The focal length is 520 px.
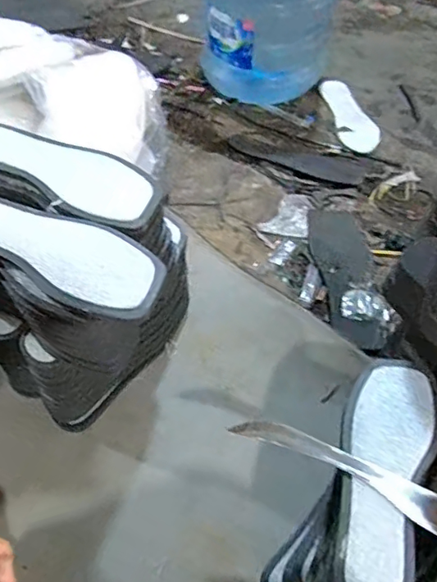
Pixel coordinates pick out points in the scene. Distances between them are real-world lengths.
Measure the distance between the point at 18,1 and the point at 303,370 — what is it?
34.49 inches

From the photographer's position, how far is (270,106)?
1.119 metres

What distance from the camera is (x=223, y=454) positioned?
0.656 m

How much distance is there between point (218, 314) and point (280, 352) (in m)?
0.107

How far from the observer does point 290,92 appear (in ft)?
3.630

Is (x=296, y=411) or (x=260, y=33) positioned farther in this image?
(x=260, y=33)

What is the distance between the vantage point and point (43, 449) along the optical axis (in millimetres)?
658

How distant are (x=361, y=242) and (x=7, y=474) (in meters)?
0.632

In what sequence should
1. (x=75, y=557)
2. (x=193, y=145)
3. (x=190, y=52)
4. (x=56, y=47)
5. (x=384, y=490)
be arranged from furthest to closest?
(x=190, y=52) > (x=193, y=145) > (x=56, y=47) > (x=75, y=557) > (x=384, y=490)

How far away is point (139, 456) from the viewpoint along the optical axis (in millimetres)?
648

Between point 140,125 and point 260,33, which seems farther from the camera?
point 260,33

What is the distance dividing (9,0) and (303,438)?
97.3 cm

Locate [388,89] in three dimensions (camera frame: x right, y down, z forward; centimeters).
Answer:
(36.4, -43.2, 114.9)

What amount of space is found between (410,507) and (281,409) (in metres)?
0.242

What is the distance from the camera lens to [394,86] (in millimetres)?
1154

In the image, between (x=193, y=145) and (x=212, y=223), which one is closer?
(x=212, y=223)

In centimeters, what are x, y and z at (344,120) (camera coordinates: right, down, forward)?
(25.6, -34.5, 108.1)

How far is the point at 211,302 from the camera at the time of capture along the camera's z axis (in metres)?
0.771

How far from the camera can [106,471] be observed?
642mm

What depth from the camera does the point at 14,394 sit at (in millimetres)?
684

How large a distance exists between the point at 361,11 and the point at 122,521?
1.261 meters

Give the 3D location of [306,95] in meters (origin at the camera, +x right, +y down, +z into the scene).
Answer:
(0.186, -0.415, 1.127)

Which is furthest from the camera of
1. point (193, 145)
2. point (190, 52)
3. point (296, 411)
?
point (190, 52)
